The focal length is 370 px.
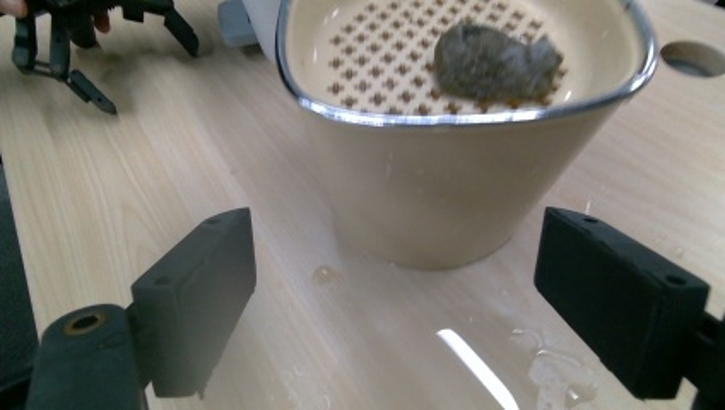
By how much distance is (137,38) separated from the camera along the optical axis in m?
0.388

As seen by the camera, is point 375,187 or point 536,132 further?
point 375,187

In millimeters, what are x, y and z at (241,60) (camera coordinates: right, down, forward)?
(-114, -140, 355)

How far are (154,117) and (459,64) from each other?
0.902 feet

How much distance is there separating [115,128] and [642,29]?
1.190 feet

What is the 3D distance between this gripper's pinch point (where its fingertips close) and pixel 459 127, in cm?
4.0

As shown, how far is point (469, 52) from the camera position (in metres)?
0.159

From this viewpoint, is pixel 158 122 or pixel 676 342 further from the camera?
pixel 158 122

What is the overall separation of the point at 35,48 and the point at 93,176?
11.4 centimetres

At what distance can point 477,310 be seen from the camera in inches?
8.35

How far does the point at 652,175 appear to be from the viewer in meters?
0.253

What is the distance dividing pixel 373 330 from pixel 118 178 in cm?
22.8

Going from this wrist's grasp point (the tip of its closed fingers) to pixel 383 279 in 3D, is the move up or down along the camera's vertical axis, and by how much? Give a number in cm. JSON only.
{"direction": "down", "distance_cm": 3.6}

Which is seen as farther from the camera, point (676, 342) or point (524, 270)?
point (524, 270)

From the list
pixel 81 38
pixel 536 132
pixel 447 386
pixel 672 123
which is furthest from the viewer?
pixel 81 38

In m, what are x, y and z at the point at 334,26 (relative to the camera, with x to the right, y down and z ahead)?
(-0.014, -0.094, 0.193)

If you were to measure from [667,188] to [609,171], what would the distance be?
0.118ft

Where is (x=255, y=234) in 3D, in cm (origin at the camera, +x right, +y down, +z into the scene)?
(-7.1, 1.9, 25.0)

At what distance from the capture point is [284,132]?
300mm

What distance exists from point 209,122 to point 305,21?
170mm

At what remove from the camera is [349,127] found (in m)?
0.125

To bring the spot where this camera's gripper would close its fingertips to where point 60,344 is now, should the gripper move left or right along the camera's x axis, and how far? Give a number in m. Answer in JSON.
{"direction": "left", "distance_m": 0.055}

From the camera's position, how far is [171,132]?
12.17 inches

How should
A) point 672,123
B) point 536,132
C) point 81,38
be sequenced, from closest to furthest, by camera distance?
point 536,132 → point 672,123 → point 81,38

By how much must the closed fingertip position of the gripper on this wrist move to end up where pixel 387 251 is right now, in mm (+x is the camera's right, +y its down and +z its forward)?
(7, 19, 108)

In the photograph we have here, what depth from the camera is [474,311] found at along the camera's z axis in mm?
212

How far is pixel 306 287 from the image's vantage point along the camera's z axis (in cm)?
22.7
